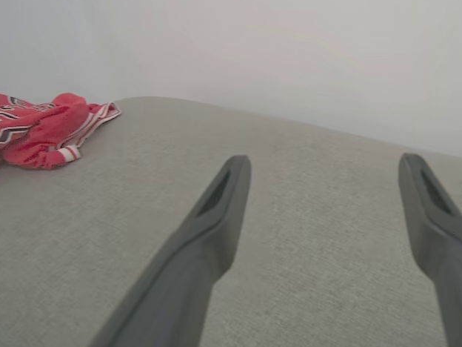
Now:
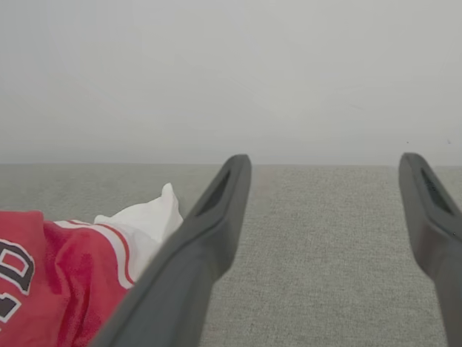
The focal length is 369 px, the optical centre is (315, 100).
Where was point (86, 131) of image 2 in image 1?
[274, 85]
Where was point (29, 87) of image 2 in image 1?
[234, 36]
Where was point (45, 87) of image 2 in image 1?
[248, 39]
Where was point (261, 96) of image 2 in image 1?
[459, 82]
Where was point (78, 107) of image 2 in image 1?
[273, 62]
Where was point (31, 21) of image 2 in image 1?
out of view
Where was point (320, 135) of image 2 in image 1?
out of view
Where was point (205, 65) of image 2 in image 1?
[405, 40]
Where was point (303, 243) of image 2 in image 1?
out of view
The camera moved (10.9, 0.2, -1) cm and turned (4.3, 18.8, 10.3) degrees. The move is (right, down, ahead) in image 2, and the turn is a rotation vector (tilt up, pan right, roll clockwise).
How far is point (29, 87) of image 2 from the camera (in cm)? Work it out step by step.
Match in image 1: (234, 36)
Lens distortion: too large to triangulate
Depth ≈ 62.4 cm
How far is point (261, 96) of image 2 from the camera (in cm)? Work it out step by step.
Match in image 1: (459, 82)
Lens distortion: small
Without the rotation = (459, 82) rotated by (-4.3, -18.8, -10.3) degrees = (329, 97)
Shift in x = 329 − 261 = 68 px
Pixels from centre = 329 − 315 = 14 px
Depth = (focal length × move right − pixels from centre × move ahead) / shift = (369 × 10.9 − 14 × (-1)) / 68 = (4022.1 − (-14)) / 68 = 4036.1 / 68 = 59.4 cm
